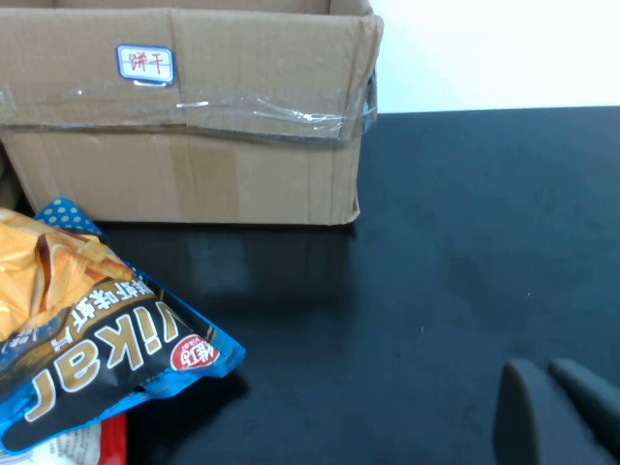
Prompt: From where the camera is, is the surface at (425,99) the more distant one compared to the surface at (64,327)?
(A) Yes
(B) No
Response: A

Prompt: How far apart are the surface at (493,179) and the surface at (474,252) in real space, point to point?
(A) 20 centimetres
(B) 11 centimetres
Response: B

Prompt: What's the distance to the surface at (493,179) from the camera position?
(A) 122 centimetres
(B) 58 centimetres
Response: B

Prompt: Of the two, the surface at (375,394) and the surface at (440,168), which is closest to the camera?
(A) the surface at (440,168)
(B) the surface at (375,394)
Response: B

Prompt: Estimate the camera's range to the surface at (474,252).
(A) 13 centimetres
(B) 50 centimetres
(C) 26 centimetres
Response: B

